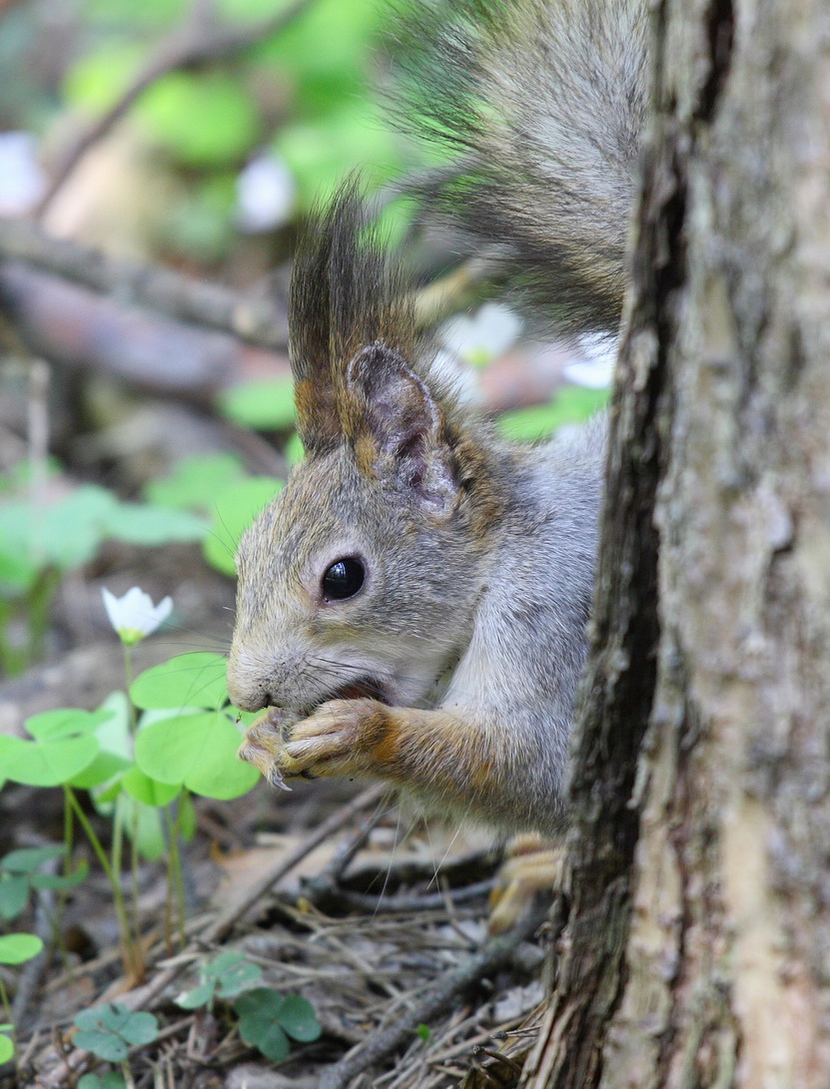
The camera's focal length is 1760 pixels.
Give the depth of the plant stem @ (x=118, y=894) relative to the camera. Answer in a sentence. From where the picture was taken, the plant stem @ (x=118, y=894) is about 32.1cm away.
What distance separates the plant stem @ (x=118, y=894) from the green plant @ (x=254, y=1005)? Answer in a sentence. Going straight from the plant stem @ (x=118, y=894) to the green plant @ (x=254, y=1005) covers 3.3cm.
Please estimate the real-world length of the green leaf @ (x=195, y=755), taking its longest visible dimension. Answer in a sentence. Judging from the image, the green leaf @ (x=195, y=755) is about 2.2cm long.
